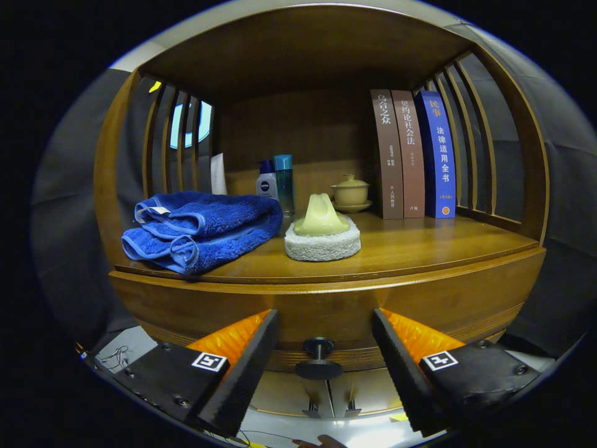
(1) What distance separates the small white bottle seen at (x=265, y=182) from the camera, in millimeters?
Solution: The z-distance from the camera to the small white bottle seen at (x=265, y=182) is 427 millimeters.
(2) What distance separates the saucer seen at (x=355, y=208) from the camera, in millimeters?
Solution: The z-distance from the camera to the saucer seen at (x=355, y=208) is 376 millimeters.
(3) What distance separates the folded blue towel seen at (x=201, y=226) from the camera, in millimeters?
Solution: The z-distance from the camera to the folded blue towel seen at (x=201, y=226) is 177 millimeters.
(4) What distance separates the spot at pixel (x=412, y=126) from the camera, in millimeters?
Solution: The z-distance from the camera to the spot at pixel (x=412, y=126) is 261 millimeters.
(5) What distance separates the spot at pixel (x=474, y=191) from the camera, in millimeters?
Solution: The z-distance from the camera to the spot at pixel (x=474, y=191) is 238 millimeters.
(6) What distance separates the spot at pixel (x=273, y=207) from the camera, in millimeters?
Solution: The z-distance from the camera to the spot at pixel (x=273, y=207) is 280 millimeters.
